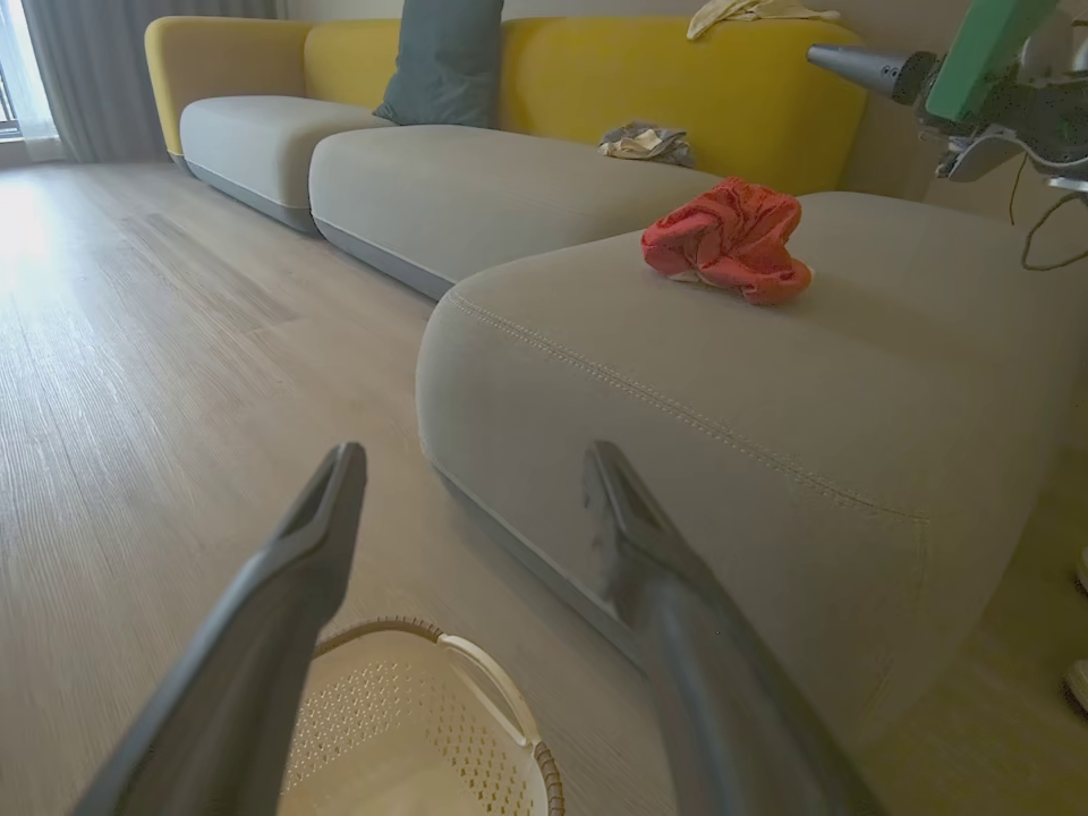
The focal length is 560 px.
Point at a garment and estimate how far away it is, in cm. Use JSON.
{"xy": [647, 143], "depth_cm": 121.8}
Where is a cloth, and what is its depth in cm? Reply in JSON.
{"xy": [713, 245], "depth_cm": 54.7}
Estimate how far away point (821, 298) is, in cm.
55.5
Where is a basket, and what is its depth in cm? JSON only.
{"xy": [416, 738], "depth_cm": 52.2}
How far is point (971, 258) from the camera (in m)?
0.727
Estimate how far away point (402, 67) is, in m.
1.786
